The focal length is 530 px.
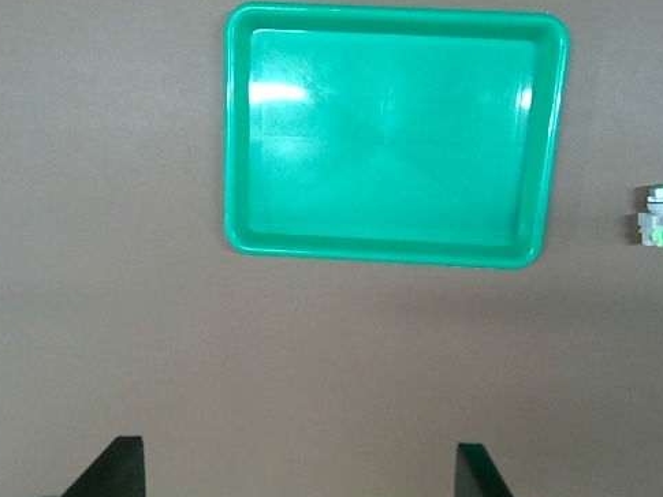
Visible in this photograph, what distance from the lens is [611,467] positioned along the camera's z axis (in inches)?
24.88

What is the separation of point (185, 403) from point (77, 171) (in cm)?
29.8

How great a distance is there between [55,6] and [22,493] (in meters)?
0.60

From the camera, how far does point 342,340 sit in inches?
24.21

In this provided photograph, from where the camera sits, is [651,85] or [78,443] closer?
[651,85]

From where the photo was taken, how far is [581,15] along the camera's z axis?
1.761ft

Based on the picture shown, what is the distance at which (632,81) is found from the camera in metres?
0.55

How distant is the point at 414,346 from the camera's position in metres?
0.61

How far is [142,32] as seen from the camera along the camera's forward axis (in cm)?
55.8

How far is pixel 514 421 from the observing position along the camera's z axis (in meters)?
0.62

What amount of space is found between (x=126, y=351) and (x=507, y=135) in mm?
500

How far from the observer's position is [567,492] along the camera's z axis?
641 mm

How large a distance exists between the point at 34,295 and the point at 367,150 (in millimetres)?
423

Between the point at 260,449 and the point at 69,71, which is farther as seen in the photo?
the point at 260,449

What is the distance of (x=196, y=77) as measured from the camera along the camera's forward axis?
565 mm

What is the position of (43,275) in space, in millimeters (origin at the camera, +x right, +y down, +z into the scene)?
(-337, 31, 616)

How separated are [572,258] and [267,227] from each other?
1.116 ft

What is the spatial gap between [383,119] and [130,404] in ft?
1.49

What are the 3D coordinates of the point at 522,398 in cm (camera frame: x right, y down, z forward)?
(22.7, 17.8, 61.9)

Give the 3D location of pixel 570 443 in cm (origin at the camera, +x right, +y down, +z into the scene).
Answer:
(29.0, 23.7, 62.8)
